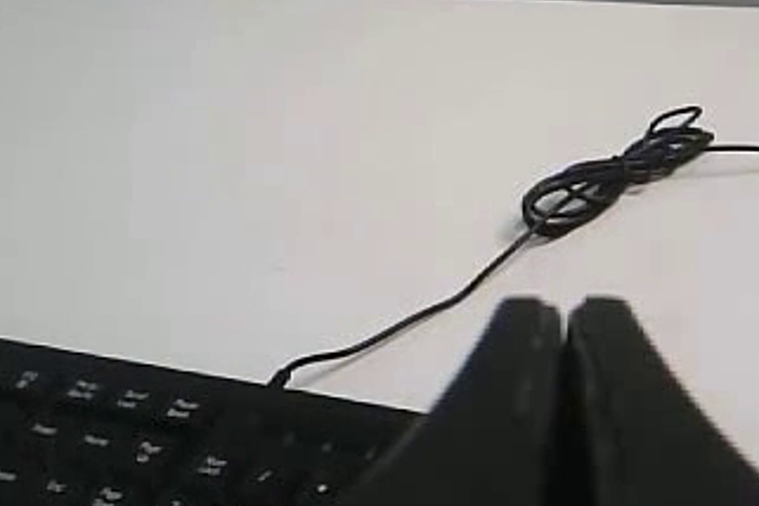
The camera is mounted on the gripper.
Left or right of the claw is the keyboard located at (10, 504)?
Left
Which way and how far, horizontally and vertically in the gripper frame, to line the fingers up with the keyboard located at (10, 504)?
Left: 6.2 in, then down: 6.0 in
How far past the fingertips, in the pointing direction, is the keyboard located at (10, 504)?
7.3 in
